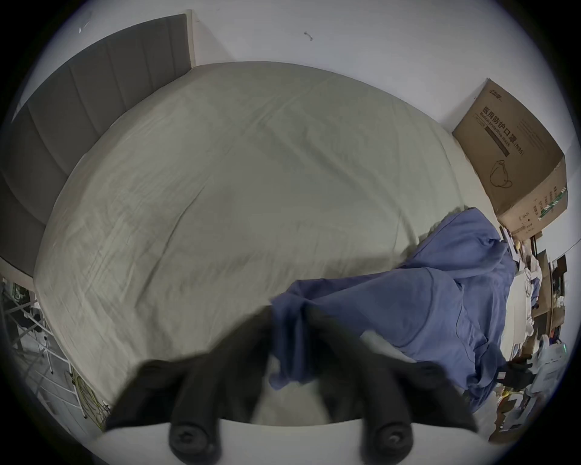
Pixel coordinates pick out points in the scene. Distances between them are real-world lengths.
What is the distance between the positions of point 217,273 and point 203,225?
0.059 m

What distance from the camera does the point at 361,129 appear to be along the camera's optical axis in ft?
1.010

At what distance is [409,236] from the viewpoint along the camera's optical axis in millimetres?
210

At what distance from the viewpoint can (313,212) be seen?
202 mm

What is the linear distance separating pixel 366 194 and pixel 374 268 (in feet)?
0.348

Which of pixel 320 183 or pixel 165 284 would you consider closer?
pixel 165 284

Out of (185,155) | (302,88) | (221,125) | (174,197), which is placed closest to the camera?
(174,197)

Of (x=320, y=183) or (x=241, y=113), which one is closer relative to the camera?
(x=320, y=183)

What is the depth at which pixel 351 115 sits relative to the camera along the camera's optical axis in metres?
0.334

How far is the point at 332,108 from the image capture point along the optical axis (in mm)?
335

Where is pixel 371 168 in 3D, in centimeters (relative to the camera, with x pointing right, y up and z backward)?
(13.4, 10.7, -25.4)

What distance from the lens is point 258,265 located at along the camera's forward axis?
169 mm

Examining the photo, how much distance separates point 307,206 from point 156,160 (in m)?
0.258

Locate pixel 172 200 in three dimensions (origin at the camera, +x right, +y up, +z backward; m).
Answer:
(-0.153, 0.042, -0.187)

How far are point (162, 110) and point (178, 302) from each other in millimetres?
468

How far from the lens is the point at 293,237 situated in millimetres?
186

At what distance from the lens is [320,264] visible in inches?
7.00

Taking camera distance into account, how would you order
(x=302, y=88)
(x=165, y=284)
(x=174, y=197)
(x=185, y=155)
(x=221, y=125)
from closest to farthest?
(x=165, y=284) → (x=174, y=197) → (x=185, y=155) → (x=221, y=125) → (x=302, y=88)

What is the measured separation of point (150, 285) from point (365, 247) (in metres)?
0.254

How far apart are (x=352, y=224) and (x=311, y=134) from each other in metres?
0.181

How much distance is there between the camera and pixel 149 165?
206 mm

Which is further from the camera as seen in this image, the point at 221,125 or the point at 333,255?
the point at 221,125

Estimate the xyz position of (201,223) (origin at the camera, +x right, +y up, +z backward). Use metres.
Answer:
(-0.102, 0.011, -0.180)
